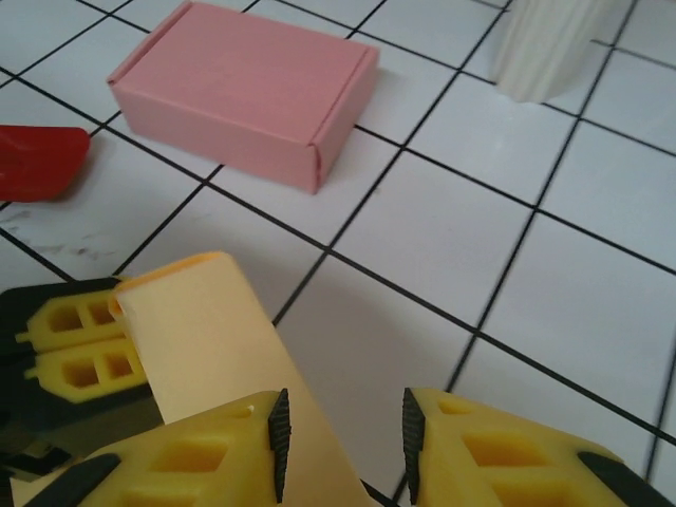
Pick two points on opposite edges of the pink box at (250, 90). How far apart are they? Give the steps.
Real span ≈ 15.8 cm
Opposite edges: (133, 52), (353, 124)
Apparent span = √((353 - 133)² + (124 - 52)²) = 231 px
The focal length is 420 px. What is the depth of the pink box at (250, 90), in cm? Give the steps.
Distance = focal length · real span / apparent span = 420 · 15.8 / 231 = 28.7 cm
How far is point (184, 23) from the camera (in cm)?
30.0
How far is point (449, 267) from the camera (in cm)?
25.4
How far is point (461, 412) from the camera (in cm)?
7.7
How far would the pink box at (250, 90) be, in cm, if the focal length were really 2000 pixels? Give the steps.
Distance = focal length · real span / apparent span = 2000 · 15.8 / 231 = 136.8 cm
